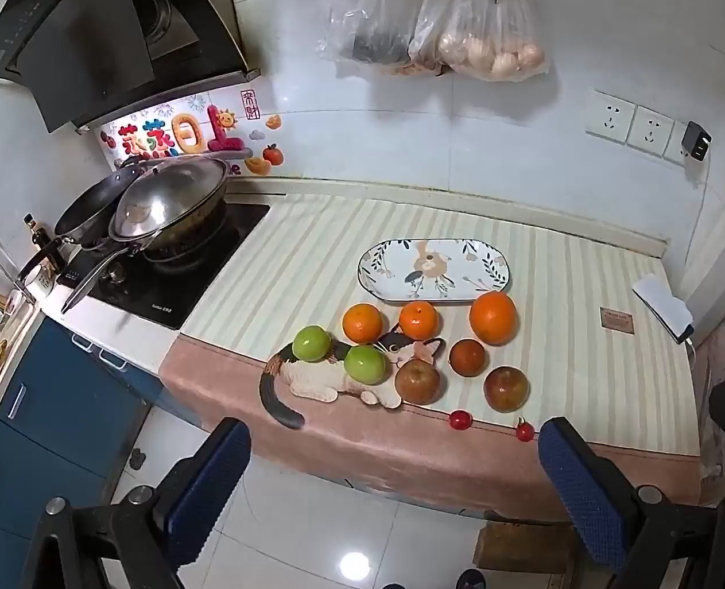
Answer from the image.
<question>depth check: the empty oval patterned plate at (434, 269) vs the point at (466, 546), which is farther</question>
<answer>point at (466, 546)</answer>
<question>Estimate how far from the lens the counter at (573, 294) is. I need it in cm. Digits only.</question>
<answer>59</answer>
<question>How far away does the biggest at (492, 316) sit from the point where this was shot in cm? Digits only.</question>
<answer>51</answer>
